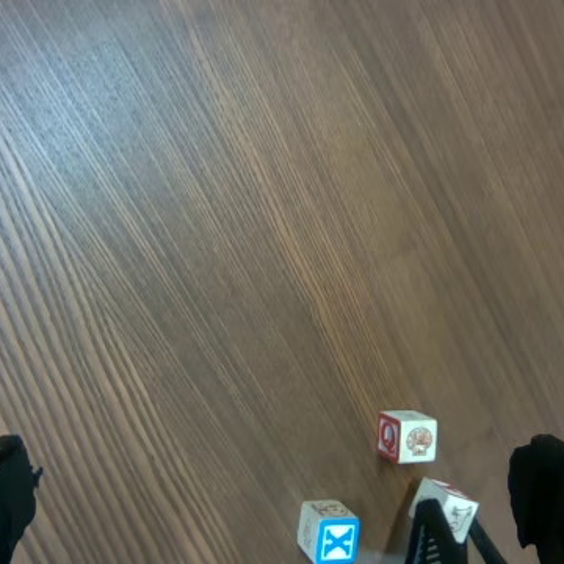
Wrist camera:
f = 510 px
**Question:** Were the horse cube at (401, 423) exchanged with an item placed at the very middle of the picture, in which direction, right or left, would the item be carried?
a. left
b. right
**Answer:** b

**Question:** Suppose you tipped the photo onto its side so its top edge faced right. Which of the blue-faced cube at (329, 530) or the horse cube at (401, 423) would sit nearer the left edge?
a. the blue-faced cube
b. the horse cube
**Answer:** a

**Question:** Sorting by position in the frame with the highest in the image listed first, which of the blue-faced cube at (329, 530) or the horse cube at (401, 423) comes first?
a. the horse cube
b. the blue-faced cube
**Answer:** a

